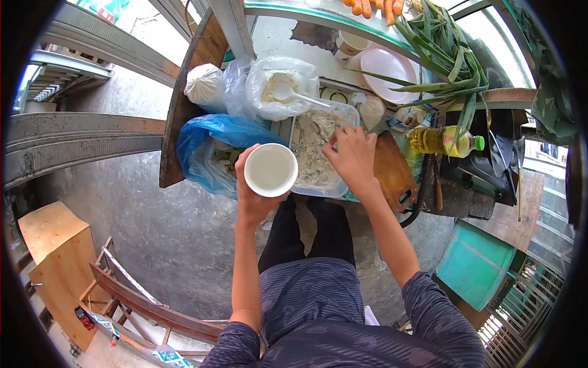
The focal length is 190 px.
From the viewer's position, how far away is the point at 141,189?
1204 millimetres

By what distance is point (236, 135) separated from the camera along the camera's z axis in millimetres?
281

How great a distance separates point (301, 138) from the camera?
1.446ft

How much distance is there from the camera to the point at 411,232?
166.2cm

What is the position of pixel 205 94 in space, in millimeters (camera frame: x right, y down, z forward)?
(-144, -141, 257)

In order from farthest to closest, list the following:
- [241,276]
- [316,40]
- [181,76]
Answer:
1. [316,40]
2. [241,276]
3. [181,76]

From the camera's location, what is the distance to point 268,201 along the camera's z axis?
0.284 m

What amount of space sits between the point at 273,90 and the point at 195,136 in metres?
0.181

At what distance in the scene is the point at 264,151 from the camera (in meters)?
0.295

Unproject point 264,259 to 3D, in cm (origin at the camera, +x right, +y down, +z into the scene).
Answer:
(-9.9, 25.7, 57.5)

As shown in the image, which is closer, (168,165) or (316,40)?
(168,165)

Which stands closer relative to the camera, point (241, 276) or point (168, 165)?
point (168, 165)

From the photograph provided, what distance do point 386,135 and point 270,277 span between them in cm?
51.2

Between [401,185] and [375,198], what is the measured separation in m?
0.278

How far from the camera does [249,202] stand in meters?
0.279

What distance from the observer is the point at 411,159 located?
50.5 centimetres

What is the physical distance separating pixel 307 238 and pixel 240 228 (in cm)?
116.9

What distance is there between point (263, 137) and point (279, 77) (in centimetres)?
13.0

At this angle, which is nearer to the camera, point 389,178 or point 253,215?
point 253,215

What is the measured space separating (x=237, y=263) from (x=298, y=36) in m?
0.517

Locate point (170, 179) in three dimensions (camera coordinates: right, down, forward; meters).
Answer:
(-0.226, -0.003, 0.289)

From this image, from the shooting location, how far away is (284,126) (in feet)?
1.411

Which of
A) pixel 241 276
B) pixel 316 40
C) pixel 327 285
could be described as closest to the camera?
pixel 241 276
